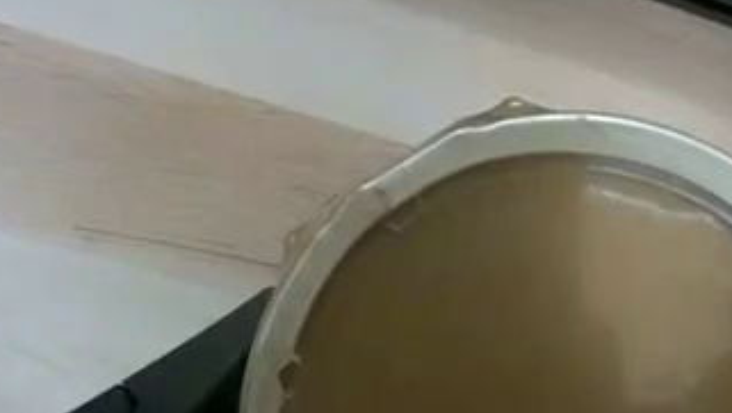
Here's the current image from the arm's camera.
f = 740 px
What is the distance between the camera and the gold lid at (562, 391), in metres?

0.064 metres

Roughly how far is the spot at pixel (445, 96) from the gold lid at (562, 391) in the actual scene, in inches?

4.6 inches

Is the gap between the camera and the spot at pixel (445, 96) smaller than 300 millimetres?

yes

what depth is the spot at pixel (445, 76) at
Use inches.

6.8 inches

